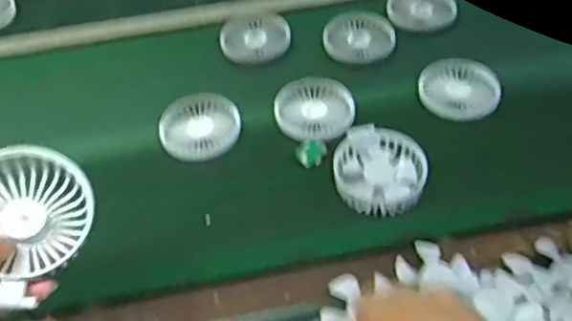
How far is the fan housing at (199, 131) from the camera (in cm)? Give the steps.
Opposite edges: (158, 127), (241, 127)
True span ≈ 9.1 cm
Span in pixels = 241 − 158 = 83 px
Focal length ≈ 610 px
Distance = focal length × true span ÷ span in pixels = 610 × 9.1 ÷ 83 = 66.9 cm
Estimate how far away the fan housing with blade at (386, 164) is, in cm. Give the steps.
Opposite edges: (332, 170), (428, 170)
True span ≈ 9.6 cm
Span in pixels = 428 − 332 = 96 px
Distance = focal length × true span ÷ span in pixels = 610 × 9.6 ÷ 96 = 61.0 cm
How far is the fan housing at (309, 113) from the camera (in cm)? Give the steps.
Opposite edges: (273, 108), (355, 107)
True span ≈ 9.2 cm
Span in pixels = √((355 − 273)² + (108 − 107)²) = 82 px
Distance = focal length × true span ÷ span in pixels = 610 × 9.2 ÷ 82 = 68.4 cm
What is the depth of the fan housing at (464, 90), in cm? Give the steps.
Opposite edges: (417, 90), (502, 90)
True span ≈ 9.5 cm
Span in pixels = 502 − 417 = 85 px
Distance = focal length × true span ÷ span in pixels = 610 × 9.5 ÷ 85 = 68.2 cm
